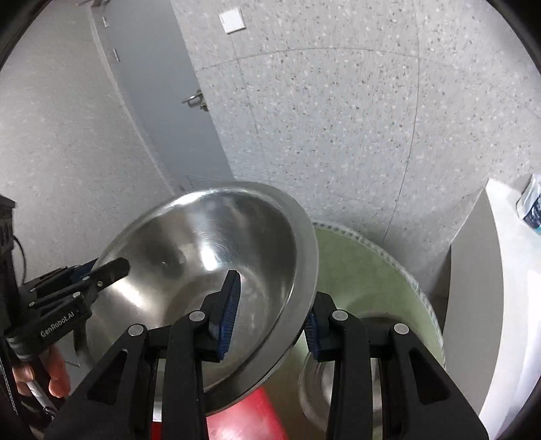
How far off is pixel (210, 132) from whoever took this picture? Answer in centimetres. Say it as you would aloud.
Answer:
One hundred two centimetres
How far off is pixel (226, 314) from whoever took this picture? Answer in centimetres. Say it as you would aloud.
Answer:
Eight centimetres
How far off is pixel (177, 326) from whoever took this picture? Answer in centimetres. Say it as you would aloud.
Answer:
Seven centimetres
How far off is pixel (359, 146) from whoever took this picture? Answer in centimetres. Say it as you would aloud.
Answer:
Sixty-three centimetres
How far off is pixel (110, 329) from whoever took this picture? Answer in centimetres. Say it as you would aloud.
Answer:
Twelve centimetres
